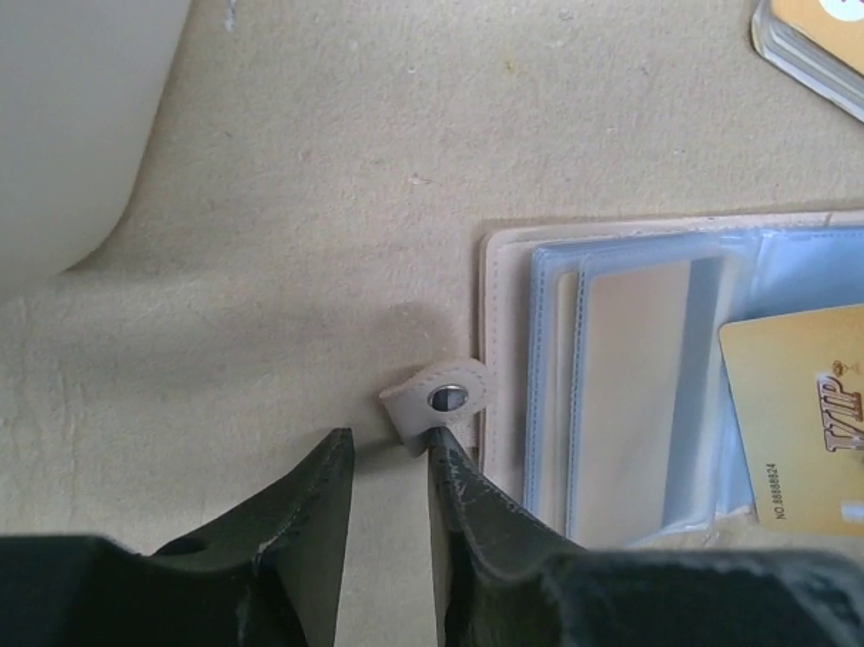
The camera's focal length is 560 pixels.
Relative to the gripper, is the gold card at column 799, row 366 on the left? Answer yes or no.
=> no
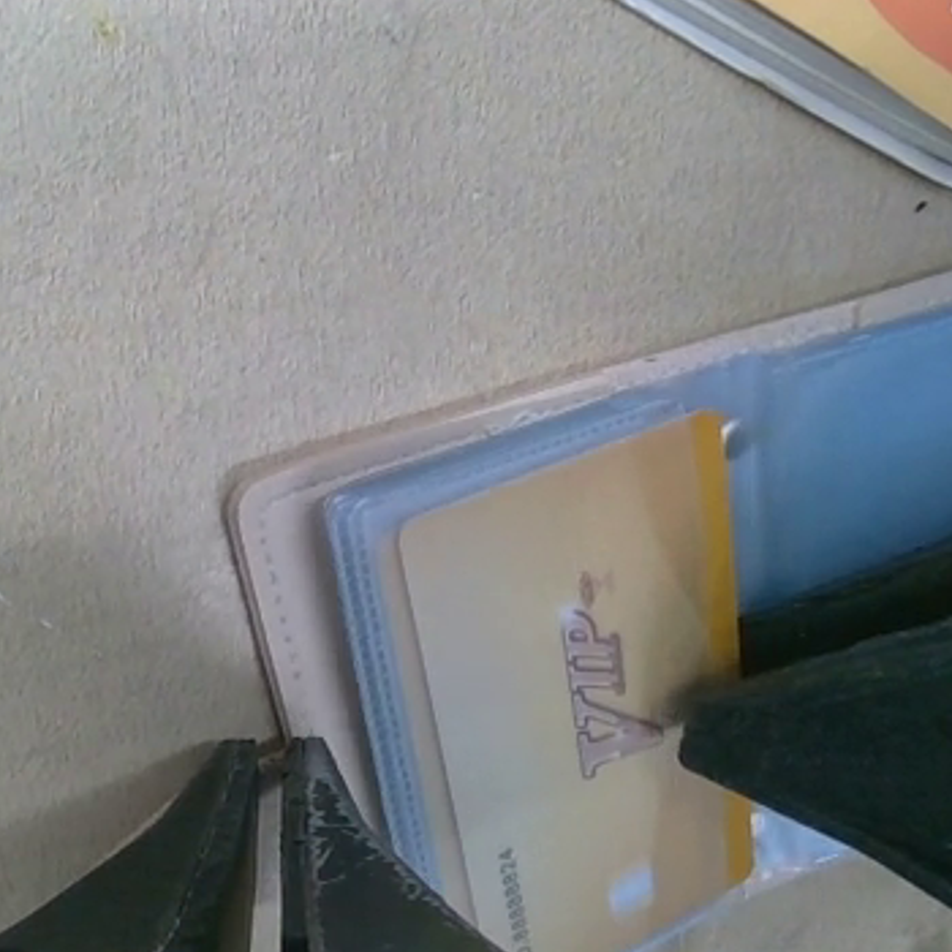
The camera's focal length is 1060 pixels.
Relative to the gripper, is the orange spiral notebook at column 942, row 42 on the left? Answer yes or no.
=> no
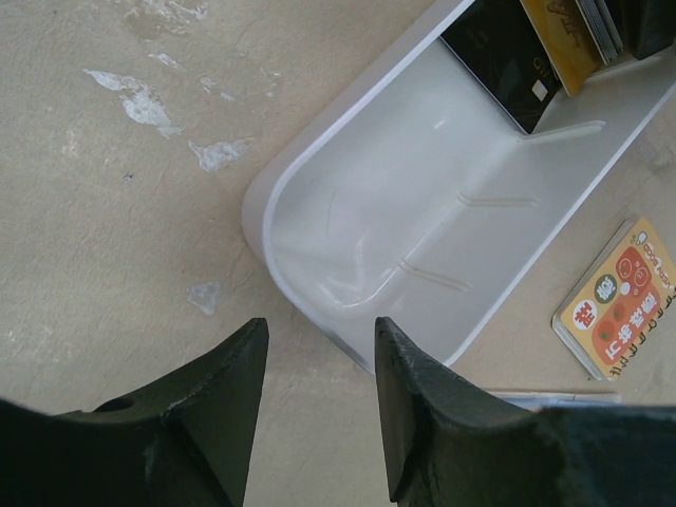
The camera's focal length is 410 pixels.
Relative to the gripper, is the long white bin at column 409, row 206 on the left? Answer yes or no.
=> no
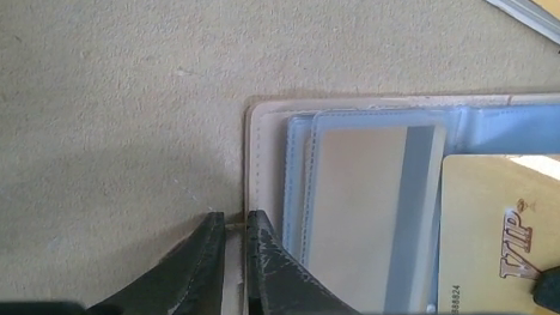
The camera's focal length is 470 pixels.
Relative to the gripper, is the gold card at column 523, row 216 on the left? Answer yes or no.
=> no
